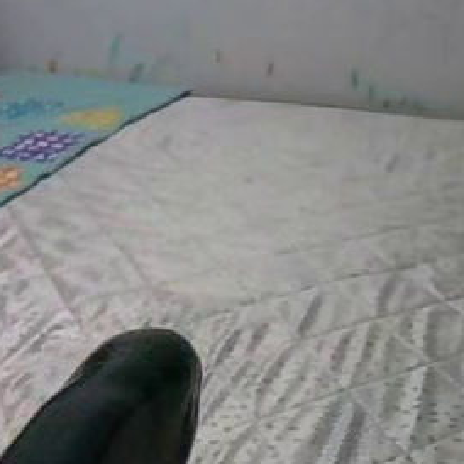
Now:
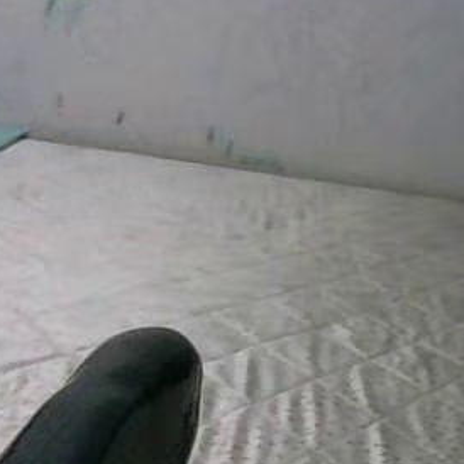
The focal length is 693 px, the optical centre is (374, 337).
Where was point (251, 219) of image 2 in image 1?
[375, 160]
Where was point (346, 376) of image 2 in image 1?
[411, 318]
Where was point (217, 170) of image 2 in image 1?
[360, 114]
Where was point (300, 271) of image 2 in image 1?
[405, 212]
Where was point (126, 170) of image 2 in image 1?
[270, 119]
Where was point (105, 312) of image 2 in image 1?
[197, 250]
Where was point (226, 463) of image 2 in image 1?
[250, 394]
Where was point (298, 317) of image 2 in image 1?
[385, 257]
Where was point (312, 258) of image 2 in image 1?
[424, 198]
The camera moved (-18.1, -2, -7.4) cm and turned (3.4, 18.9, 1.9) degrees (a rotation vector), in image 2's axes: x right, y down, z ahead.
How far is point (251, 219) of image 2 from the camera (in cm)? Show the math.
In image 1: (375, 160)
Lens distortion: small
Without the rotation = (375, 160) rotated by (-3.4, -18.9, -1.9) degrees = (134, 199)
Shift in x = 134 - 251 = -117 px
Pixels from centre = 134 - 374 = -240 px
Depth = (focal length × move right - pixels from centre × move ahead) / shift = (693 × (-18.1) - (-240) × (-7.4)) / (-117) = (-12543.3 - 1776) / (-117) = -14319.3 / (-117) = 122.4 cm
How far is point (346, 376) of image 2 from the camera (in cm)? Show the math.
In image 1: (411, 318)
Lens distortion: small
Without the rotation = (411, 318) rotated by (-3.4, -18.9, -1.9) degrees = (177, 362)
Shift in x = 177 - 346 = -169 px
Pixels from centre = 177 - 374 = -197 px
Depth = (focal length × move right - pixels from centre × move ahead) / shift = (693 × (-18.1) - (-197) × (-7.4)) / (-169) = (-12543.3 - 1457.8) / (-169) = -14001.1 / (-169) = 82.8 cm
